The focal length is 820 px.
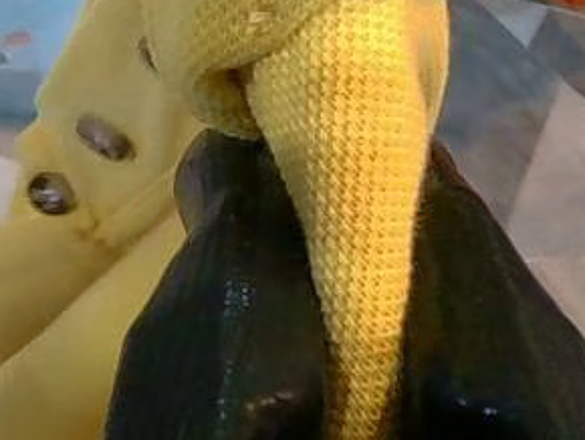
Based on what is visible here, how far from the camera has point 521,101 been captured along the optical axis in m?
1.151

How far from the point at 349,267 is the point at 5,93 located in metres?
0.982

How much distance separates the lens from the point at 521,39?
47.88 inches

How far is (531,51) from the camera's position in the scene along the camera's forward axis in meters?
1.206

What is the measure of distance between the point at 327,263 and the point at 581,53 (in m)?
1.256

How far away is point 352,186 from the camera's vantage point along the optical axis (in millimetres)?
64

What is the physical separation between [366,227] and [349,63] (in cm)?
1.3

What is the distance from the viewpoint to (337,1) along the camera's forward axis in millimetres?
64

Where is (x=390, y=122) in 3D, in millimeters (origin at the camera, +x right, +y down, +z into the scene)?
(8, -8, 64)

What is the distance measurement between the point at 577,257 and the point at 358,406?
1029 mm

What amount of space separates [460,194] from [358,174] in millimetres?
12

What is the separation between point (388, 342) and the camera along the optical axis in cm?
6.4

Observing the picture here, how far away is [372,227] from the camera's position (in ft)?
0.210

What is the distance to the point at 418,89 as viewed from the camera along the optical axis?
6.7cm

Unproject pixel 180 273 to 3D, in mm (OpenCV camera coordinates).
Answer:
(-9, 4, 65)

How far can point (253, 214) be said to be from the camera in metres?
0.068

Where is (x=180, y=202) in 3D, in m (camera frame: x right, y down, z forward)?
(-0.012, -0.002, 0.084)
